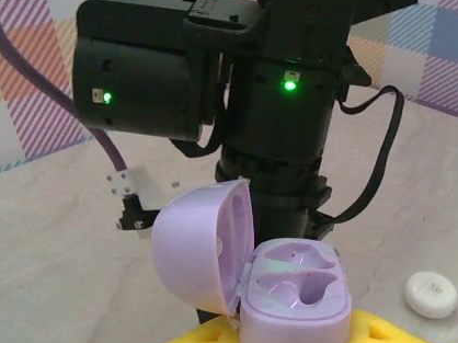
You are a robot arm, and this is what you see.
Q: How wide do my fingers need to spread to hold the small white disc seen at column 432, row 297, in centimetres? No need to be exact.
A: 5 centimeters
Q: How far does the camera sit from the small white disc seen at column 432, row 297, in centimetres? No need to be exact.
A: 39 centimeters
